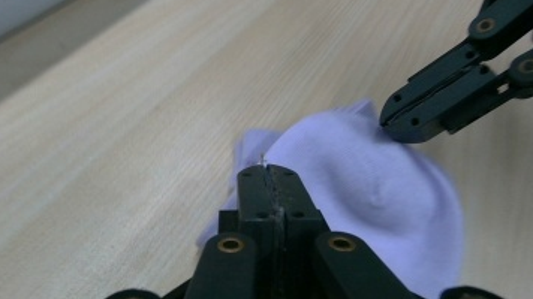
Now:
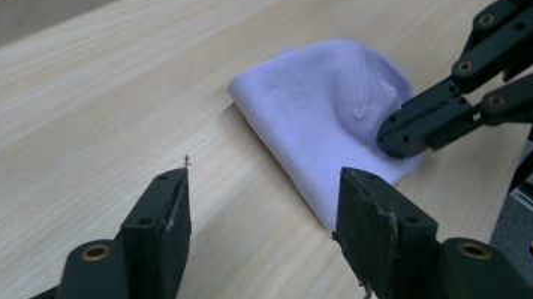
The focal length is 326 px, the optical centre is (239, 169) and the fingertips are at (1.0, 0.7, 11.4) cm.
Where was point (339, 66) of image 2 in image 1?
[325, 151]
